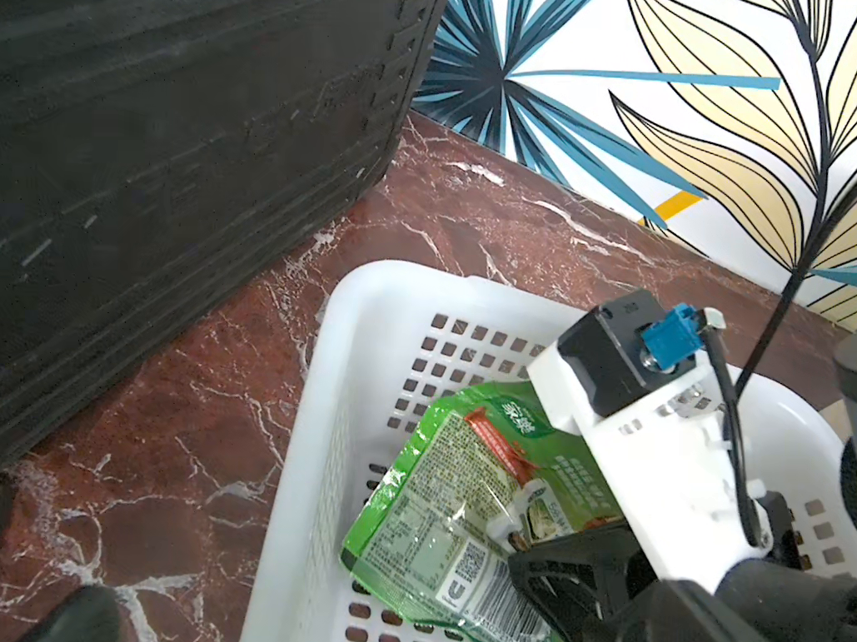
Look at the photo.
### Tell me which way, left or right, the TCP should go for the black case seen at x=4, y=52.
left

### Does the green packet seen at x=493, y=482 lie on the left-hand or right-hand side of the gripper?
right

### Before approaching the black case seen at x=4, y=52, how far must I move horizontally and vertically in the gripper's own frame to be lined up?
left 0.092 metres; up 0.075 metres

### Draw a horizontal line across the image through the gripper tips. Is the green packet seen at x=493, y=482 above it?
yes

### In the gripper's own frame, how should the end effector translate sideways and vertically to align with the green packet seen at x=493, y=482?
right 0.055 metres; down 0.119 metres

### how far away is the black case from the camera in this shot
0.136 metres

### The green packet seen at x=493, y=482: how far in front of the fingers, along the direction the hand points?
0.146 metres

